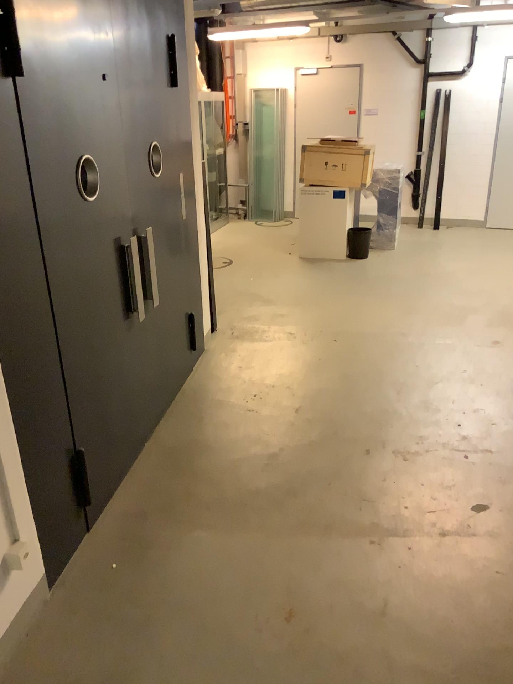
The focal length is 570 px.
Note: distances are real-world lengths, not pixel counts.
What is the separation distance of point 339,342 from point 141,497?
2.34 meters

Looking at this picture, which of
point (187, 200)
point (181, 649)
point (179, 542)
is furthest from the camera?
point (187, 200)

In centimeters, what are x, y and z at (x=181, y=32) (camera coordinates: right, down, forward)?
(-48, -199, 373)

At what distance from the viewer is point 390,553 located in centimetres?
248

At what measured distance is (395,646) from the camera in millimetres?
2045

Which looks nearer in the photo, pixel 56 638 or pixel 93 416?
pixel 56 638

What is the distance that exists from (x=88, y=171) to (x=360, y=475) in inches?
79.0

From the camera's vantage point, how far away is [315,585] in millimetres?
2322

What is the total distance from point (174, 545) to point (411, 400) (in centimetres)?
190

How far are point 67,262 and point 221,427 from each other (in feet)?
5.09

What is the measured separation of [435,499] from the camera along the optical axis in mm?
2793

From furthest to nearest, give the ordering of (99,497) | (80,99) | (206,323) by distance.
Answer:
(206,323), (99,497), (80,99)

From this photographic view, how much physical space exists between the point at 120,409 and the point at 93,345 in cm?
49

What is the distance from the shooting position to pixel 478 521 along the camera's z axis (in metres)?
2.65

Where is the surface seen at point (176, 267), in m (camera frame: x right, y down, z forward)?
(-0.54, -0.46, 3.89)

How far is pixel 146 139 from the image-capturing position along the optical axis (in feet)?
10.4

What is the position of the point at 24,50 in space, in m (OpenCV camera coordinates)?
(-0.80, -0.98, 1.96)

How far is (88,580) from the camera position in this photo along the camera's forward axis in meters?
2.37

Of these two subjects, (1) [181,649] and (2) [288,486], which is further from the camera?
(2) [288,486]

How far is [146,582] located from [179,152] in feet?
8.79

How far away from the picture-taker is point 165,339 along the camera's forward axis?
3.71 meters

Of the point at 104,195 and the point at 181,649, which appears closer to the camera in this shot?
the point at 181,649

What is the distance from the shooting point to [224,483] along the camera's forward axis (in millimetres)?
2967
